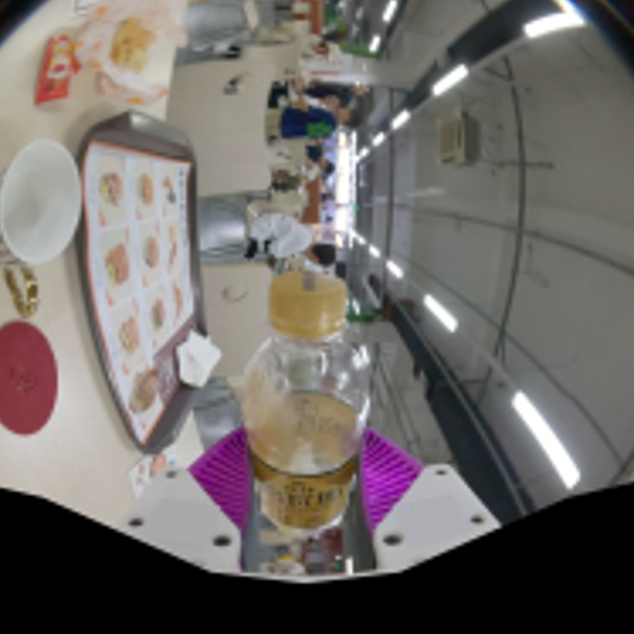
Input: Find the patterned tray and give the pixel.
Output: <144, 259>
